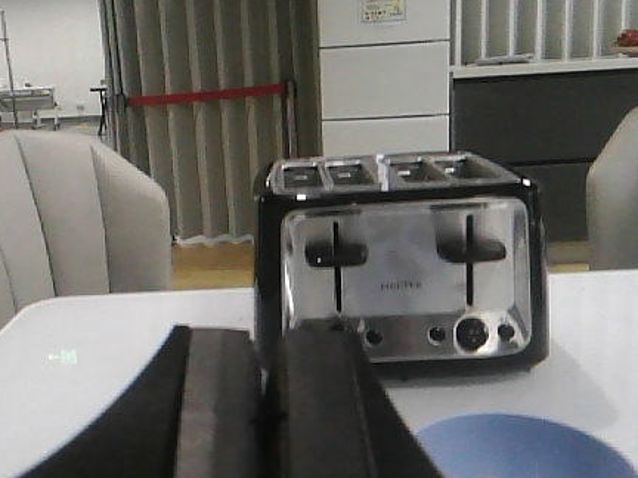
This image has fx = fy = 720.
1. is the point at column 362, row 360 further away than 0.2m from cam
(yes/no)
no
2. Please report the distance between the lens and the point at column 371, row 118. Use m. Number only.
3.332
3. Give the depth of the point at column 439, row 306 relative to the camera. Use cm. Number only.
65.1
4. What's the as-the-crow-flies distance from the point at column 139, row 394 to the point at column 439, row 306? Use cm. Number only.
57.5
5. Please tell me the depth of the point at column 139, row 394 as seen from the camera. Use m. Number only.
0.092
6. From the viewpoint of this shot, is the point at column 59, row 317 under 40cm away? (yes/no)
no
